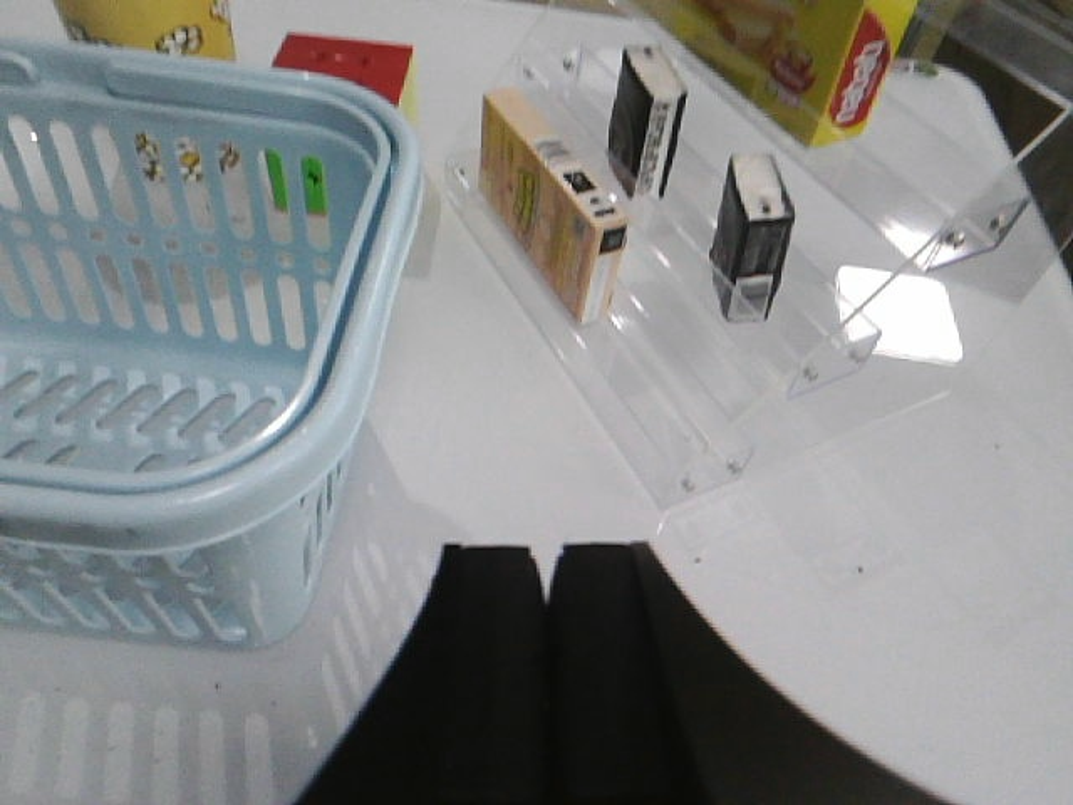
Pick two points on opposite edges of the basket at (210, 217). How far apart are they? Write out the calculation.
Real size ≈ 25.1 cm
Edges: (193, 643), (212, 63)
Size in the image = √((212 - 193)² + (643 - 63)²) = 580 px
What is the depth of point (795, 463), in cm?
48.5
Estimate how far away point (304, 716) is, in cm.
36.8
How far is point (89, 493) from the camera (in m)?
0.222
